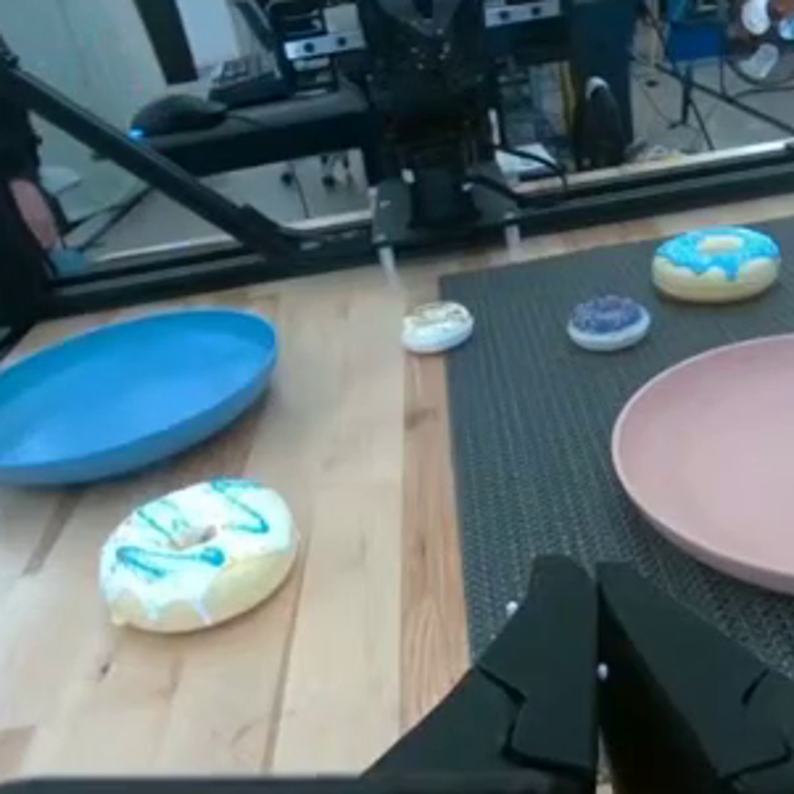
Width across the donut at (199, 555), please. No need to be exact. Answer: Around 3 inches.
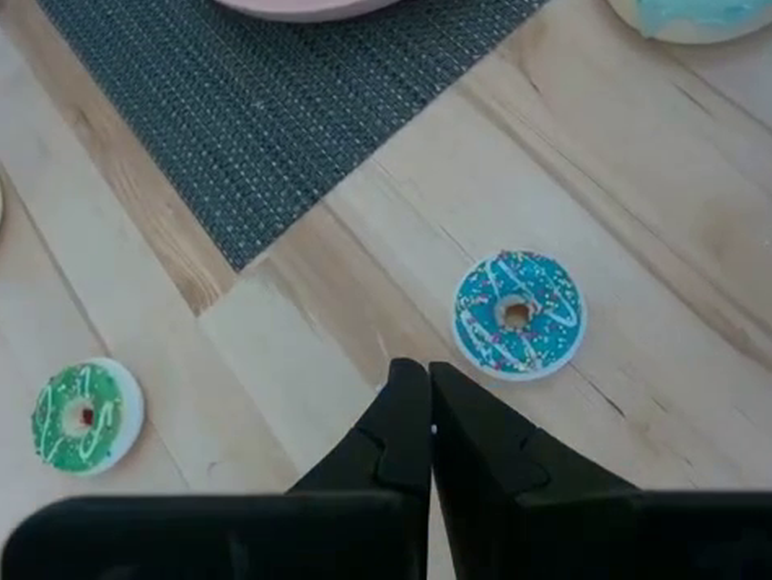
Width across the small teal donut at (521, 316), please. No need to be exact. Answer: Around 2 inches.
